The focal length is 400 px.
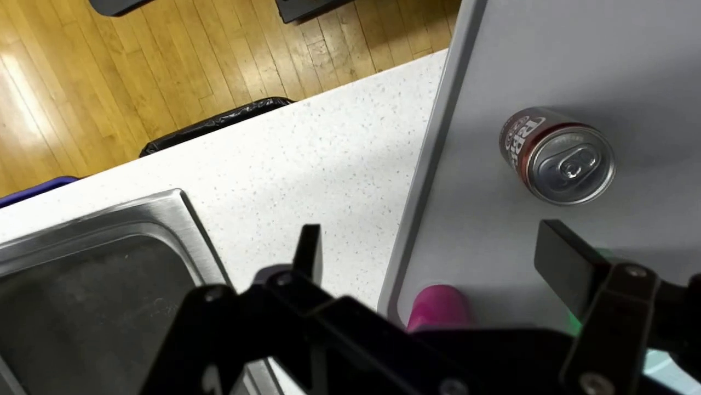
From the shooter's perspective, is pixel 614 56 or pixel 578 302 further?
pixel 614 56

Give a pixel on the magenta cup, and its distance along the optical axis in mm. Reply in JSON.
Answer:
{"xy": [440, 307], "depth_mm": 372}

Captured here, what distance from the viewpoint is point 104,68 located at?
127.9 cm

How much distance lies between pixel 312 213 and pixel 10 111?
1.528 m

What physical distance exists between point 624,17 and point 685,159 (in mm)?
130

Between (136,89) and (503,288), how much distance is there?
1297mm

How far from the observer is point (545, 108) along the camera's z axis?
0.341 m

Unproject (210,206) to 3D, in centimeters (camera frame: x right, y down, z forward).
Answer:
(-15.3, 0.9, 43.2)

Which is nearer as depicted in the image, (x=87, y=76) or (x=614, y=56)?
(x=614, y=56)

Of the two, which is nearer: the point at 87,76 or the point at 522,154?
the point at 522,154

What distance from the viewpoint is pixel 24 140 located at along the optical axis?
1.411 meters

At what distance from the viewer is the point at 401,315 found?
42.7 centimetres

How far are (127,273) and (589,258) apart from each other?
504 mm

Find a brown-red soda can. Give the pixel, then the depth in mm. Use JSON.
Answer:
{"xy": [558, 156], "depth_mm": 259}

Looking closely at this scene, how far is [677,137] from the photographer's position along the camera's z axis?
33.4 cm

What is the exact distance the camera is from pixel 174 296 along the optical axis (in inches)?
19.14

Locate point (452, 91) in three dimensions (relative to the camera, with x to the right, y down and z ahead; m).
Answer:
(0.085, -0.090, 0.344)

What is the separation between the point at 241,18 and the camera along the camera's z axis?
1159 millimetres

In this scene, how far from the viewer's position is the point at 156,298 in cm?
49.3
